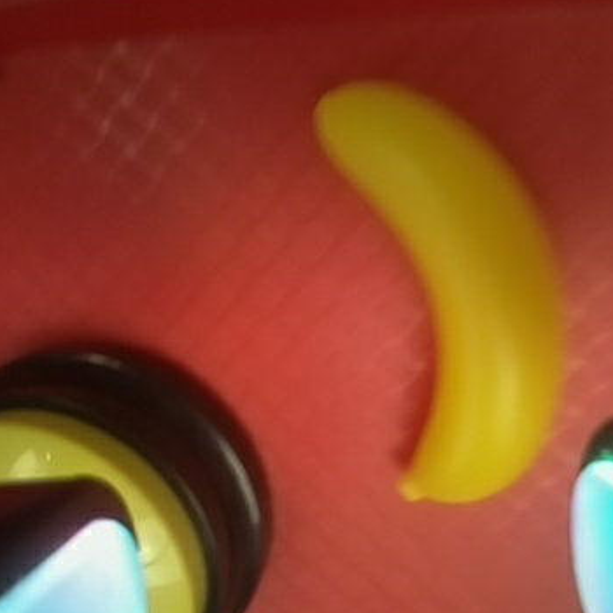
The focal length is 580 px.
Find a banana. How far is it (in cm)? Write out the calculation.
Location: (433, 179)
Edge pixels: (412, 92), (505, 488)
Apparent size = sqrt((505 - 412)**2 + (488 - 92)**2) = 407 px
Actual size ~ 8.4 cm
Distance from the camera = focal length * actual size / apparent size = 580 * 8.4 / 407 = 12.0 cm
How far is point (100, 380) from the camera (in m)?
0.133
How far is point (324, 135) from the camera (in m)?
0.119
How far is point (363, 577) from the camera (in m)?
0.145
